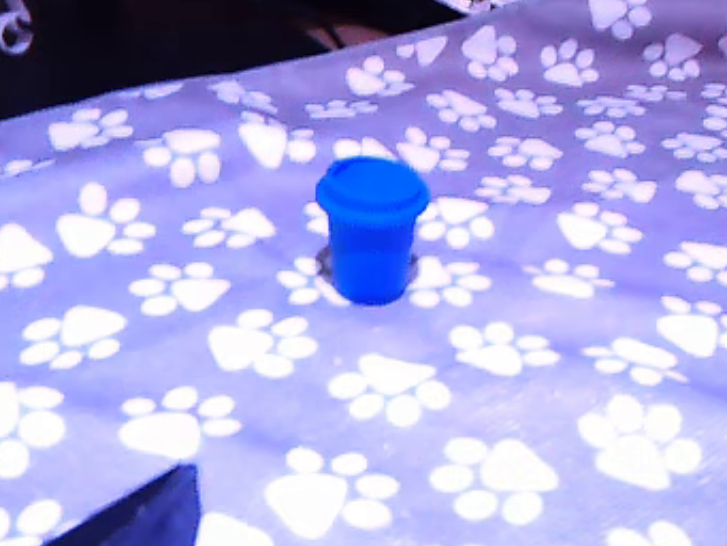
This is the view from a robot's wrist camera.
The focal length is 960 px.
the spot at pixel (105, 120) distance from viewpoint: 15.7 inches
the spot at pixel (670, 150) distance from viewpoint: 17.2 inches
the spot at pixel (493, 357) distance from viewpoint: 11.7 inches
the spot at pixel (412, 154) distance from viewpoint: 16.4 inches
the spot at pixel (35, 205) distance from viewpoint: 13.7 inches
